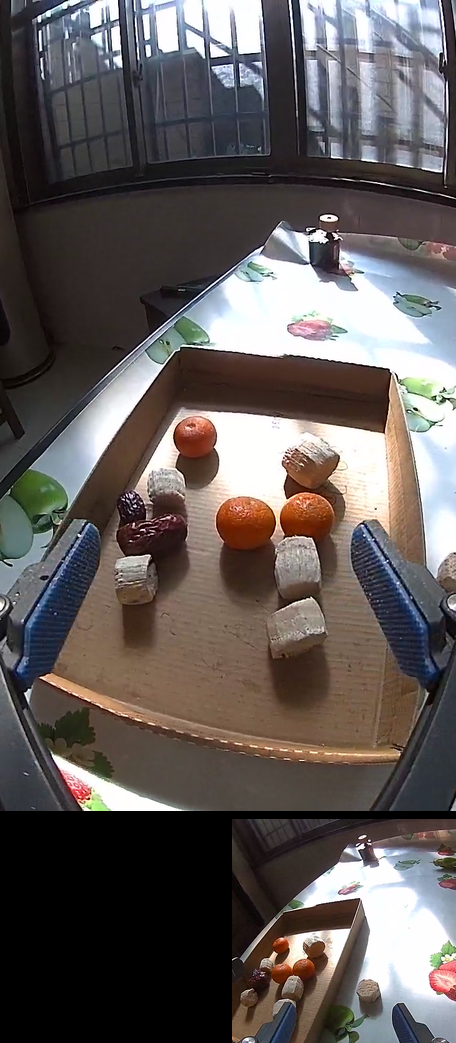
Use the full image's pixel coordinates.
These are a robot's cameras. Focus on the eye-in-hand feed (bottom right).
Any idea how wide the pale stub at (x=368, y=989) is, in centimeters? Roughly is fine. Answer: 3
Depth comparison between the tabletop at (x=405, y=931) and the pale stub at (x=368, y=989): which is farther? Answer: tabletop
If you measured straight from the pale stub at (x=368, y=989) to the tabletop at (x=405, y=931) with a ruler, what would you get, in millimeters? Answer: 126
